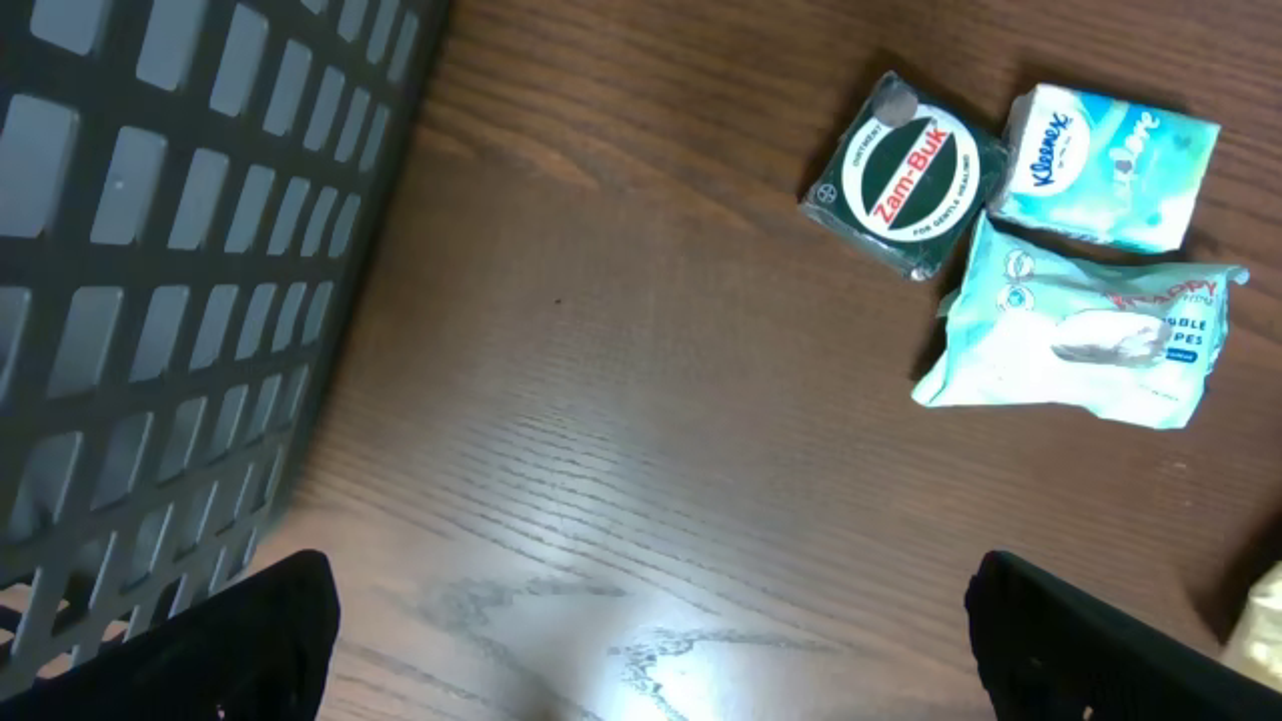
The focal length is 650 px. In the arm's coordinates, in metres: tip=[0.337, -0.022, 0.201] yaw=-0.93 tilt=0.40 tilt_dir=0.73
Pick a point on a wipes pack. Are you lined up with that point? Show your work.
Wipes pack: at (1084, 333)
Going straight down, the gripper lands at: (659, 406)
Gap right in the picture ≈ 0.170 m
Gap up in the picture ≈ 0.038 m
Picture right, in the arm's axes = (cos(yaw), sin(yaw)) = (cos(-0.93), sin(-0.93)) = (0.598, -0.802)
Picture up, in the arm's axes = (-sin(yaw), cos(yaw)) = (0.802, 0.598)
Move = gap right · picture right + gap up · picture up = 0.170 · (0.598, -0.802) + 0.038 · (0.802, 0.598) = (0.132, -0.114) m
New position = tip + move = (0.337, -0.022) + (0.132, -0.114) = (0.469, -0.136) m
Distance to move = √(0.132² + (-0.114)²) = 0.174 m
Lined up (within 0.02 m)? 0.174 ≥ 0.02, so no
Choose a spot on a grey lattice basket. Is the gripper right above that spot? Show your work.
Grey lattice basket: at (207, 113)
Going straight down, the gripper lands at: (659, 406)
Gap right in the picture ≈ -0.107 m
Gap up in the picture ≈ 0.087 m
Picture right, in the arm's axes = (cos(yaw), sin(yaw)) = (cos(-0.93), sin(-0.93)) = (0.598, -0.802)
Picture up, in the arm's axes = (-sin(yaw), cos(yaw)) = (0.802, 0.598)
Move = gap right · picture right + gap up · picture up = -0.107 · (0.598, -0.802) + 0.087 · (0.802, 0.598) = (0.006, 0.138) m
New position = tip + move = (0.337, -0.022) + (0.006, 0.138) = (0.343, 0.116) m
Distance to move = √(0.006² + 0.138²) = 0.138 m
Lined up (within 0.02 m)? 0.138 ≥ 0.02, so no
